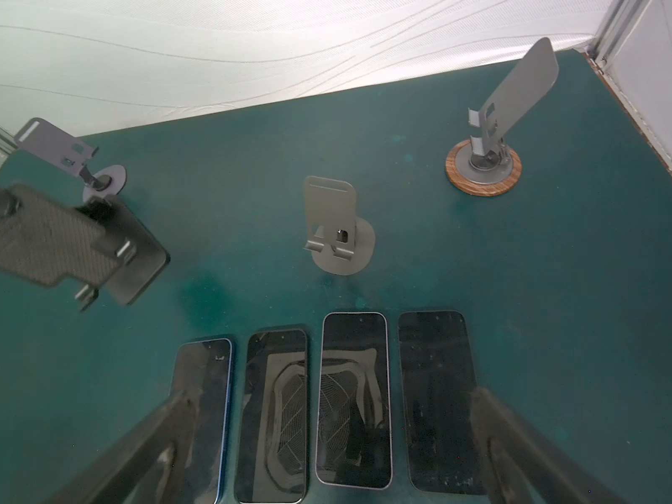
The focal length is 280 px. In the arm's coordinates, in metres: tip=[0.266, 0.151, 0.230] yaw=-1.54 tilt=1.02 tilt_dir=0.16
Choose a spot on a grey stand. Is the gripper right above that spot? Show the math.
Grey stand: pixel (339, 244)
Where the gripper would land: (373, 417)
Gap right in the image ≈ -0.020 m
Gap up in the image ≈ 0.156 m
Image right, in the arm's axes = (cos(yaw), sin(yaw)) = (cos(-1.54), sin(-1.54)) = (0.031, -1.000)
Image up, in the arm's axes = (-sin(yaw), cos(yaw)) = (1.000, 0.031)
Move = gap right × image right + gap up × image up = -0.020 × (0.031, -1.000) + 0.156 × (1.000, 0.031) = (0.155, 0.025) m
New position = tip + move = (0.266, 0.151) + (0.155, 0.025) = (0.421, 0.176) m
Distance to move = √(0.155² + 0.025²) = 0.157 m
Lined up (within 0.02 m)? 0.157 ≥ 0.02, so no
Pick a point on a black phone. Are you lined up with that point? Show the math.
Black phone: pixel (437, 370)
Where the gripper would land: (373, 417)
Gap right in the image ≈ 0.067 m
Gap up in the image ≈ 0.038 m
Image right, in the arm's axes = (cos(yaw), sin(yaw)) = (cos(-1.54), sin(-1.54)) = (0.031, -1.000)
Image up, in the arm's axes = (-sin(yaw), cos(yaw)) = (1.000, 0.031)
Move = gap right × image right + gap up × image up = 0.067 × (0.031, -1.000) + 0.038 × (1.000, 0.031) = (0.040, -0.066) m
New position = tip + move = (0.266, 0.151) + (0.040, -0.066) = (0.306, 0.085) m
Distance to move = √(0.040² + (-0.066)²) = 0.077 m
Lined up (within 0.02 m)? 0.077 ≥ 0.02, so no
